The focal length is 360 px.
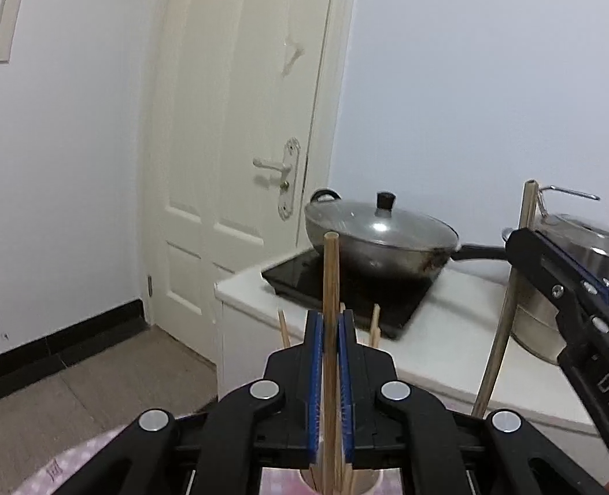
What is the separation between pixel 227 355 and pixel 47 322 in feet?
3.864

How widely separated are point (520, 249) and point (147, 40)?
1.684m

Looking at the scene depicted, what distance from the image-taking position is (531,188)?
0.140 m

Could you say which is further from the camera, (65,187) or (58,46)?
(65,187)

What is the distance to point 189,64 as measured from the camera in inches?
47.88

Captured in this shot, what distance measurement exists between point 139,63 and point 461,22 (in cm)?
130.7

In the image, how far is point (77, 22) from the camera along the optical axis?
39.16 inches

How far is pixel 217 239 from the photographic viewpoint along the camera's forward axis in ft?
4.354

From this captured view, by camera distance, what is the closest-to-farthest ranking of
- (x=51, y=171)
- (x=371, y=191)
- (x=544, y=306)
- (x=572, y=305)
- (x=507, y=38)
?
1. (x=572, y=305)
2. (x=544, y=306)
3. (x=507, y=38)
4. (x=371, y=191)
5. (x=51, y=171)

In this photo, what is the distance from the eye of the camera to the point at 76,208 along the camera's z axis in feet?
4.270

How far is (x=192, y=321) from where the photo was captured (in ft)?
5.066

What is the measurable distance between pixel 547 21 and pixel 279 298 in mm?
909

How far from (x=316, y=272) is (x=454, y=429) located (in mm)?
619

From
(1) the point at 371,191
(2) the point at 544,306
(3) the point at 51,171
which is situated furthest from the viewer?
(3) the point at 51,171

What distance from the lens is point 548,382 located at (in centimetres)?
45.0

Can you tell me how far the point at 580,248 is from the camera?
1.424 feet

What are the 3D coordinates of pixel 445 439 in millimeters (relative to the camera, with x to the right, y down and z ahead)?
(28, 40, 62)

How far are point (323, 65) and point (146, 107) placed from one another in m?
0.895

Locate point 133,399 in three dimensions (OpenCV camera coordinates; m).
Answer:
(-0.693, 0.610, 1.229)

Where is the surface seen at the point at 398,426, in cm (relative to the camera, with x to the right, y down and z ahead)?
(2.1, 4.1, 7.3)

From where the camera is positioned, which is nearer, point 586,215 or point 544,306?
point 544,306

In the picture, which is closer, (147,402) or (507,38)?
(507,38)

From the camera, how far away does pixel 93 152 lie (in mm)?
1295
